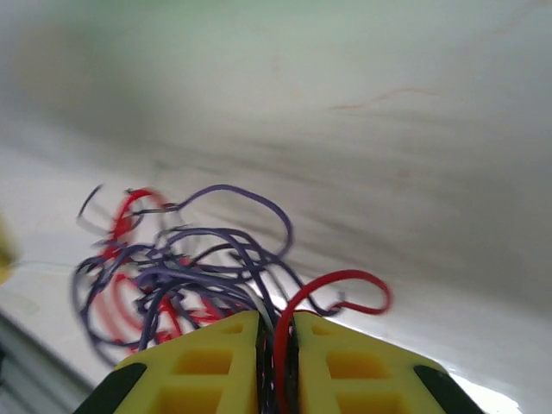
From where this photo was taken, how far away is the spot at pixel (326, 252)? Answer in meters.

Estimated at 0.160 meters.

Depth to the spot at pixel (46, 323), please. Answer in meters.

The camera is 0.279 meters from the spot at pixel (46, 323).

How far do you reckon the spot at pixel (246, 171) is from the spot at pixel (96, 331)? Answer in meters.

I'd say 0.173 meters.

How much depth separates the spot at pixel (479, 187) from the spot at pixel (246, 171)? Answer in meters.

Looks like 0.051 meters.

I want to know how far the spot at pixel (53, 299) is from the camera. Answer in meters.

About 0.272 meters.

